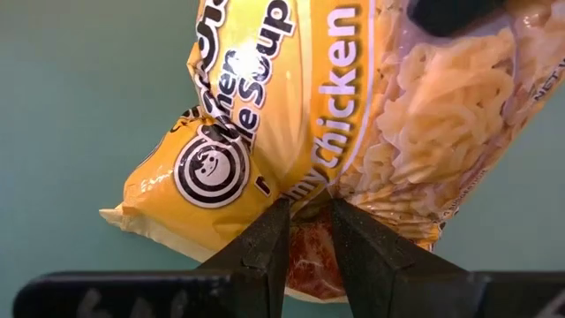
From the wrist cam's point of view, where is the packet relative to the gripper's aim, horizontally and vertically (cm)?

Right 1.2 cm, then up 4.1 cm.

